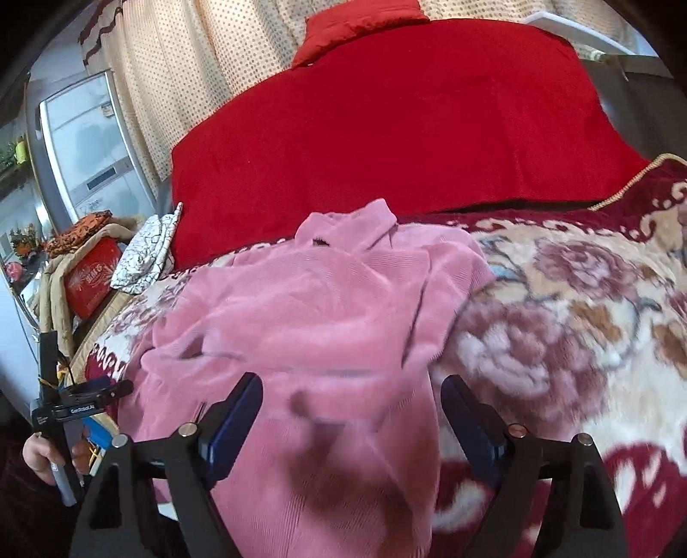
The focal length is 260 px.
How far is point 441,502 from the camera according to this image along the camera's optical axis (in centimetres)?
10.6

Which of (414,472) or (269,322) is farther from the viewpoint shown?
(269,322)

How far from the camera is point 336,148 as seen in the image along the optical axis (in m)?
0.501

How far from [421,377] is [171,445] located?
143 mm

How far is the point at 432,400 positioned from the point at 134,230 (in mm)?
1256

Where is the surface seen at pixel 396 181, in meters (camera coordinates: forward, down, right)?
(0.453, -0.227, 0.089)

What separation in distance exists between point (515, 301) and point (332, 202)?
1.371ft

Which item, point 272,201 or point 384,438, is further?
point 272,201

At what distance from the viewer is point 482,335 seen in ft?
0.607

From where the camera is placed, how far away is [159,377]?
23.8 cm

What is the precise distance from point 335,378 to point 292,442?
0.170 ft

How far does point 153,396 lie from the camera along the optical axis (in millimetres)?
224

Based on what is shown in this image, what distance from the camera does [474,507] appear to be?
3.80 inches

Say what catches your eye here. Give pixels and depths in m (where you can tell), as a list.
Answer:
- grey fridge (86, 146)
- big red cushion (387, 129): 0.447 m
- sweater (309, 318): 0.208 m

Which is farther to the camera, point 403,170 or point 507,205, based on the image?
point 403,170

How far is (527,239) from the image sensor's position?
10.52 inches

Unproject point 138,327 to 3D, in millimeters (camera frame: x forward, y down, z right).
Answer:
(430, 54, -447)

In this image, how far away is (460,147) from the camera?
38.9cm
